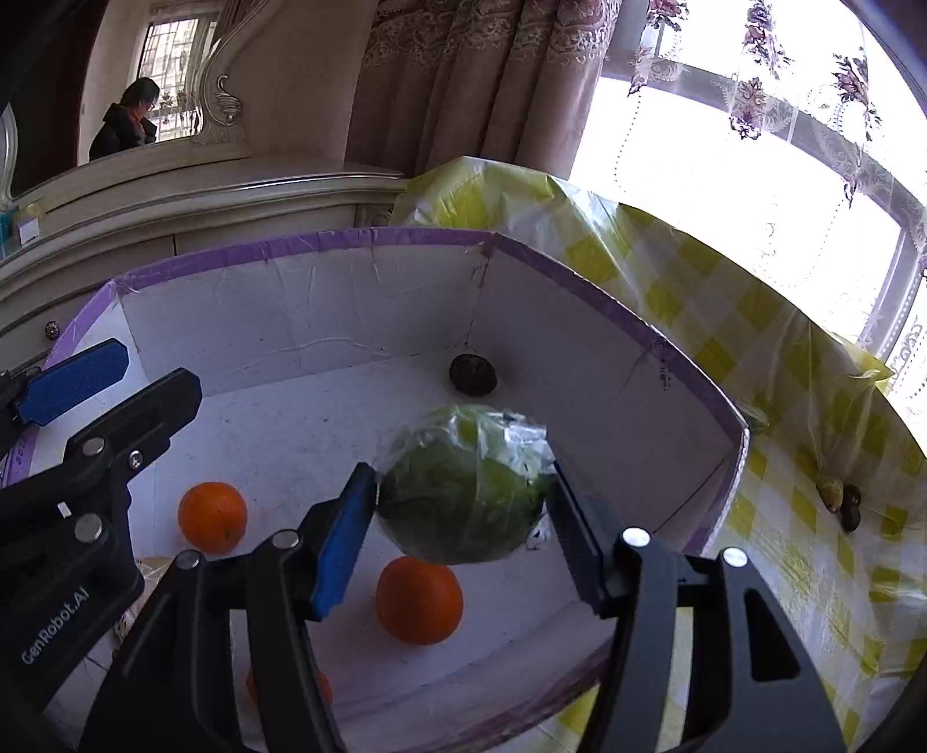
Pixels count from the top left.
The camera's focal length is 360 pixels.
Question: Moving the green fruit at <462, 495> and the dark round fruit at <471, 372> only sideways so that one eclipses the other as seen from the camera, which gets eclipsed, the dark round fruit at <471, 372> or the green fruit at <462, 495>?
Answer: The dark round fruit

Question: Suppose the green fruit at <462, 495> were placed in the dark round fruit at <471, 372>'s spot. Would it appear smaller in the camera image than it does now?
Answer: Yes

